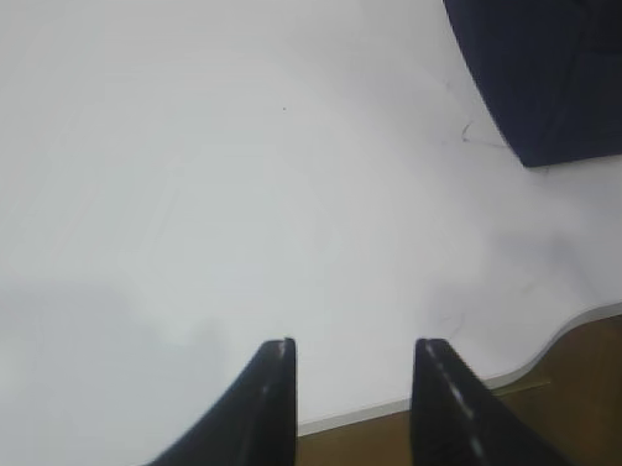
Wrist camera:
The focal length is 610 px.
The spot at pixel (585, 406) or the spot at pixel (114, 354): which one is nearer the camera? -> the spot at pixel (114, 354)
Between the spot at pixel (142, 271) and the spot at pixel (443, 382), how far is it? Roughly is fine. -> approximately 342 millimeters
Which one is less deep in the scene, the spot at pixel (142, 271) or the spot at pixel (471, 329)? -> the spot at pixel (471, 329)
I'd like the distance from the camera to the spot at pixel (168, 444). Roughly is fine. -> approximately 342 millimeters
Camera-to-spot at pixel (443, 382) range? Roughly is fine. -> approximately 96 millimeters
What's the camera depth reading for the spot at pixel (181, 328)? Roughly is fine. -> approximately 382 millimeters
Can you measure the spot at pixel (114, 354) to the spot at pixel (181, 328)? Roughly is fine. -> approximately 42 millimeters
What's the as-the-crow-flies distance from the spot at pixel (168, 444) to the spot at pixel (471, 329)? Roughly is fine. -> approximately 181 millimeters
